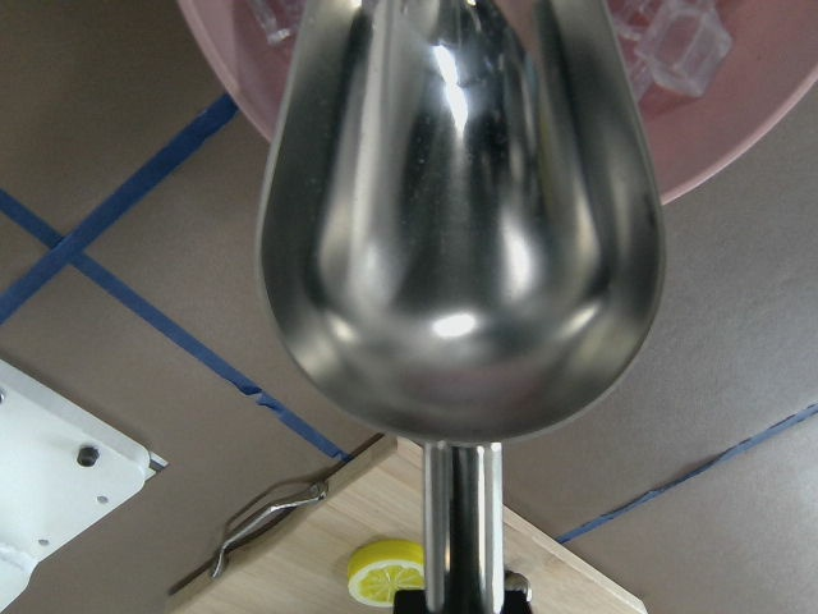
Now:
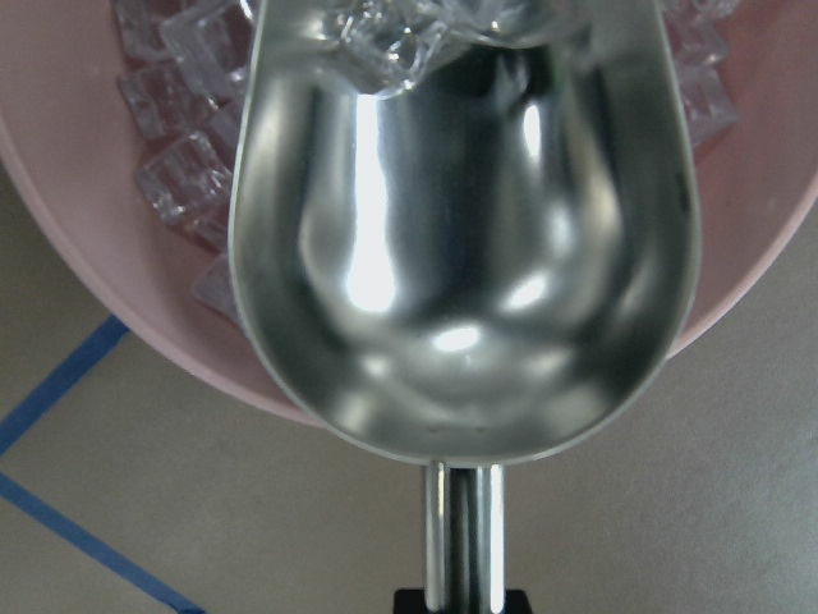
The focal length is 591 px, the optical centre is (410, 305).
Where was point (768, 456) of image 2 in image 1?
[746, 292]
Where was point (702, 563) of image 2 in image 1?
[673, 378]
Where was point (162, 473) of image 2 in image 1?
[233, 268]
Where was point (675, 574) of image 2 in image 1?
[650, 386]
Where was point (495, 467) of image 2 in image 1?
on the gripper
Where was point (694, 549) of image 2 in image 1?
[669, 366]
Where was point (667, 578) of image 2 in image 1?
[643, 389]
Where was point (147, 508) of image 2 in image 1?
[218, 298]
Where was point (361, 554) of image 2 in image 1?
hidden
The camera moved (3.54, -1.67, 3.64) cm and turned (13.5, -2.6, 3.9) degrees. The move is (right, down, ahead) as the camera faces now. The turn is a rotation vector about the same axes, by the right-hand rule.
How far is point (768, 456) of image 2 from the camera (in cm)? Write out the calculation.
Match in image 1: (746, 292)
Lens distortion: small
Corrected for the turn = (746, 292) rotated by (-13.5, 2.6, -3.9) degrees = (792, 410)
Disparity in y = 410 - 456 = -46 px
Pixels from centre = 410 - 305 = 105 px
Depth = (focal length * move down - pixels from centre * move ahead) / disparity = (591 * (-1.67) - 105 * 3.64) / (-46) = (-986.97 - 382.2) / (-46) = -1369.17 / (-46) = 29.8 cm
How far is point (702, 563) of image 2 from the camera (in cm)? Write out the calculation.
Match in image 1: (673, 378)
Lens distortion: small
Corrected for the turn = (673, 378) rotated by (-13.5, 2.6, -3.9) degrees = (732, 509)
Disparity in y = 509 - 563 = -54 px
Pixels from centre = 509 - 305 = 204 px
Depth = (focal length * move down - pixels from centre * move ahead) / disparity = (591 * (-1.67) - 204 * 3.64) / (-54) = (-986.97 - 742.56) / (-54) = -1729.53 / (-54) = 32.0 cm
